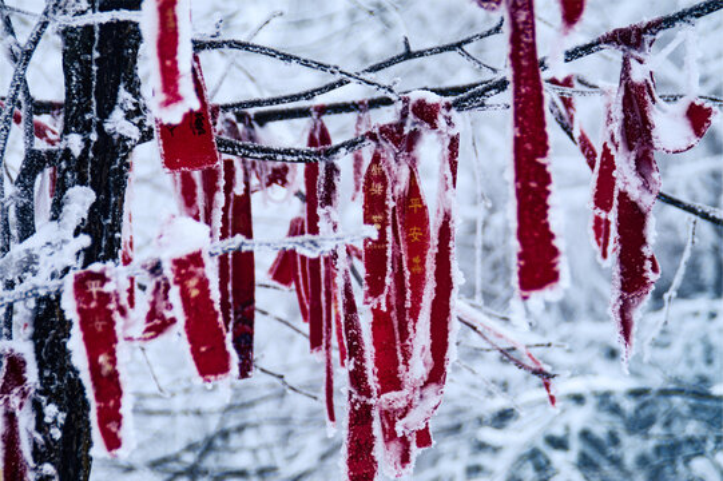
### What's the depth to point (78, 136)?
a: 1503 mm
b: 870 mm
b

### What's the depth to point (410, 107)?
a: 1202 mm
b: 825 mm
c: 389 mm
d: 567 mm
b

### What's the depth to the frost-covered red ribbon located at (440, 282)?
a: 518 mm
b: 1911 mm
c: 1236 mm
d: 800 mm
d

